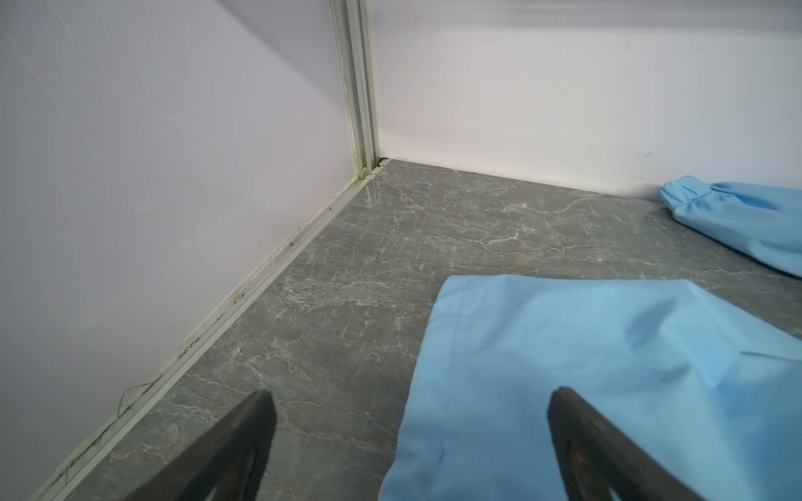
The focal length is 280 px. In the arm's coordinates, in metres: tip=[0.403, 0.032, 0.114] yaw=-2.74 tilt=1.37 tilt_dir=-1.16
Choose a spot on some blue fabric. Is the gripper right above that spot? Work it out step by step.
Blue fabric: pixel (686, 369)
Going straight down, the gripper lands at: (407, 471)
Error right in the image ≈ 0.120 m
Error up in the image ≈ 0.021 m
Image right, in the arm's axes = (cos(yaw), sin(yaw)) = (cos(-2.74), sin(-2.74)) = (-0.920, -0.391)
Image up, in the arm's axes = (-sin(yaw), cos(yaw)) = (0.391, -0.920)
Move = error right · image right + error up · image up = 0.120 · (-0.920, -0.391) + 0.021 · (0.391, -0.920) = (-0.102, -0.066) m
Goal = tip + move = (0.403, 0.032) + (-0.102, -0.066) = (0.301, -0.034) m
Distance to move = √((-0.102)² + (-0.066)²) = 0.121 m
Lined up (within 0.02 m)? 0.121 ≥ 0.02, so no
